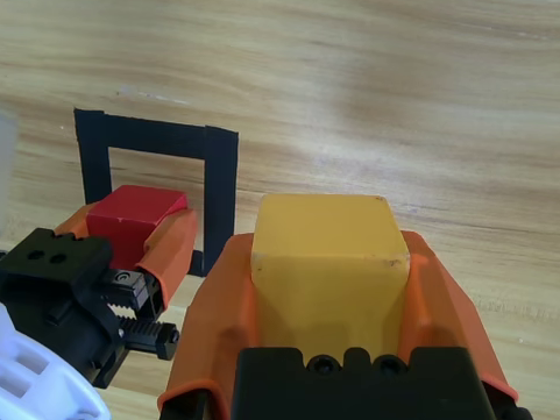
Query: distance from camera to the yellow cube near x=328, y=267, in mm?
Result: It's 112 mm away.
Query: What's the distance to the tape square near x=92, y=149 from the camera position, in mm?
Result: Its depth is about 288 mm.
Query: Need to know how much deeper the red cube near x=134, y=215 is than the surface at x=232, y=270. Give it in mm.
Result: The red cube near x=134, y=215 sits 124 mm further back.
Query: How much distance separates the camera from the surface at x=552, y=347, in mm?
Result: Depth: 270 mm.
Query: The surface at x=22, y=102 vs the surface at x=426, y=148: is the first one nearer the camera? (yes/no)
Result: No
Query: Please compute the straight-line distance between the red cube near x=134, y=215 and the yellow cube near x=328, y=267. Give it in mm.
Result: Somewhere around 158 mm.
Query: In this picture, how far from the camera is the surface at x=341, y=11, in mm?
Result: It's 225 mm away.
